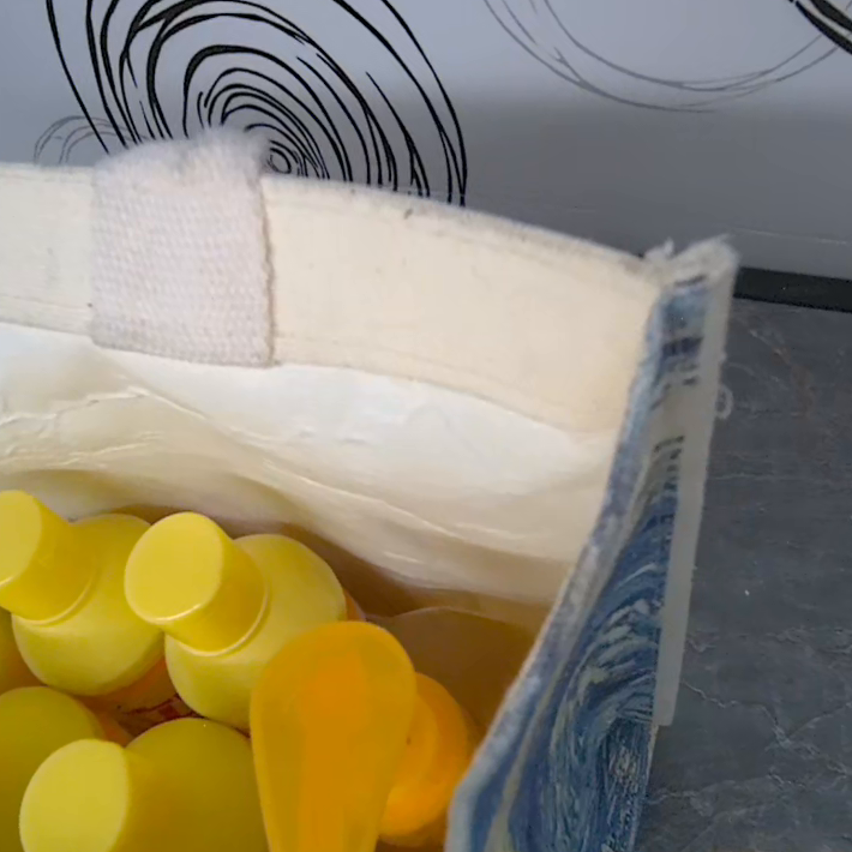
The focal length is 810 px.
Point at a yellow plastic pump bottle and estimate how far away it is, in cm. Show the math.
Pixel: (234, 597)
Edges: (167, 661), (281, 535)
Apparent span = √((281 − 167)² + (661 − 535)²) = 170 px
Real span ≈ 4.1 cm
Depth = focal length × real span ÷ apparent span = 810 × 4.1 ÷ 170 = 19.5 cm
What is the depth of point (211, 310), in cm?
17.4
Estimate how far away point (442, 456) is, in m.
0.173
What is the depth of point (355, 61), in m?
0.492
